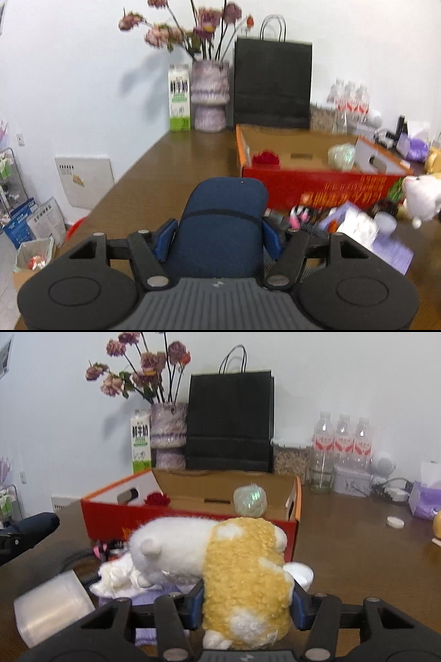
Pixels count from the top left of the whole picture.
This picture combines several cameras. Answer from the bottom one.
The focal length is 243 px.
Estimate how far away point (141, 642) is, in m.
0.18
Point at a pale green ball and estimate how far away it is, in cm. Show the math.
Location: (250, 500)
Endpoints: (233, 503), (266, 499)
Size in the image = √((266 − 233)² + (503 − 499)²) = 33 px
Physical size ≈ 5.9 cm
Depth = focal length × physical size ÷ size in the image = 243 × 5.9 ÷ 33 = 43.4 cm
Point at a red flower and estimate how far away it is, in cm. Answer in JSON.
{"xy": [157, 499], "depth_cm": 44.4}
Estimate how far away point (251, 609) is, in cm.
10.6
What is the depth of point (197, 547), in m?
0.14
